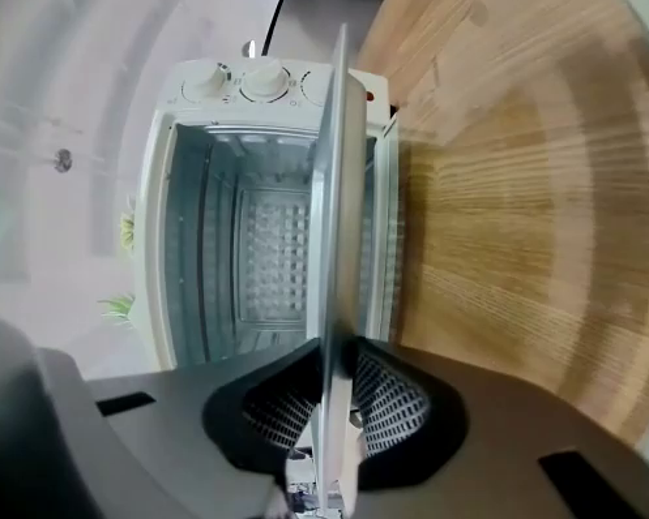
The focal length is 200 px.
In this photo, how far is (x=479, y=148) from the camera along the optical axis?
9.5cm

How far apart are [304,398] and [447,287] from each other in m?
0.122

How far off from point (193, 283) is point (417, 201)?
267 mm

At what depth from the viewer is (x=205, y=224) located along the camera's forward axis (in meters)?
0.248

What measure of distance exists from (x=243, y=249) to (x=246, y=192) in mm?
117

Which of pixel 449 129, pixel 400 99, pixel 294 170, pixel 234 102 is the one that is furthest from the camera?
pixel 294 170

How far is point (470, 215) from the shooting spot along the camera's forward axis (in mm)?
110

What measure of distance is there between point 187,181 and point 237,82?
117 millimetres

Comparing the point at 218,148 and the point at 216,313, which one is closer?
the point at 218,148

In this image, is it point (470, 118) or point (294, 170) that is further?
point (294, 170)

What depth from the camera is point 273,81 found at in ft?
0.469

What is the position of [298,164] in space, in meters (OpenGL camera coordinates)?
(-0.040, 0.138, -0.271)

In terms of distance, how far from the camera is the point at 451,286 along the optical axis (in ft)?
0.426

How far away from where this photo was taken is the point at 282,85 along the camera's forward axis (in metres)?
0.147

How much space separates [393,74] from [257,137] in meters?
0.206

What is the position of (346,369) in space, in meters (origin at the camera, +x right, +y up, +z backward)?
(0.011, -0.061, -0.102)

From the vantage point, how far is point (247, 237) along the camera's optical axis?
0.393 m

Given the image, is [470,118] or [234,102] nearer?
[470,118]

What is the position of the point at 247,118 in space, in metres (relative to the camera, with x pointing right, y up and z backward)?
(-0.075, 0.132, -0.156)

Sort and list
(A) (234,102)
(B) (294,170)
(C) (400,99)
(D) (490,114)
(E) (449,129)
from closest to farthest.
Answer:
(D) (490,114)
(E) (449,129)
(A) (234,102)
(C) (400,99)
(B) (294,170)

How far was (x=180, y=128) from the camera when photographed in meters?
0.154

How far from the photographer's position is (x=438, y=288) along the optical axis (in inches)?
5.66

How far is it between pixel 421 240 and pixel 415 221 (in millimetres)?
20
